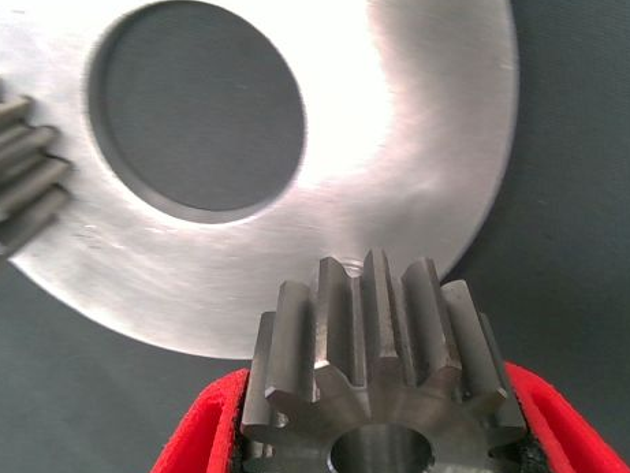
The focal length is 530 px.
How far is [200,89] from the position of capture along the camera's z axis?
0.118m

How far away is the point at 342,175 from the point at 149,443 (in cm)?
12.1

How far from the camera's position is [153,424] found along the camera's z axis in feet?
0.567

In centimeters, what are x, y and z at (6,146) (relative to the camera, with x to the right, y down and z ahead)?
(-6.2, -1.8, 10.7)

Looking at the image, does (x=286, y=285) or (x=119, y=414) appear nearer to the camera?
(x=286, y=285)

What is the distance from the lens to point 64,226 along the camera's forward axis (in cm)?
13.1

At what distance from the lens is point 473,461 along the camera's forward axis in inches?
3.09

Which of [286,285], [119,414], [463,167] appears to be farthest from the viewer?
[119,414]

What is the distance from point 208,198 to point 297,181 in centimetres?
2.5

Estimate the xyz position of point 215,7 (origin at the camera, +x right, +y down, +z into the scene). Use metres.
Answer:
(-0.020, -0.047, 0.109)

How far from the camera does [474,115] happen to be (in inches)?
4.27

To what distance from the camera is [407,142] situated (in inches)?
4.44

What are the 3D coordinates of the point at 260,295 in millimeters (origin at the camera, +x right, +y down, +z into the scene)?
(-14, 15, 135)

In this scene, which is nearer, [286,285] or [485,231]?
[286,285]

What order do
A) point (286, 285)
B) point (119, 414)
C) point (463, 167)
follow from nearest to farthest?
point (286, 285) → point (463, 167) → point (119, 414)

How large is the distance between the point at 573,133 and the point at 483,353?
62 millimetres

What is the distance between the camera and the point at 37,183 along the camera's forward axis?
0.112m

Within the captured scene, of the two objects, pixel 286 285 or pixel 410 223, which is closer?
pixel 286 285

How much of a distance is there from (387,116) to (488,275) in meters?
0.051

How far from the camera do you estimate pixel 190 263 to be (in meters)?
0.133

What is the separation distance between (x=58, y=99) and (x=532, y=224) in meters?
0.111

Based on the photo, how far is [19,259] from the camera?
0.137 meters
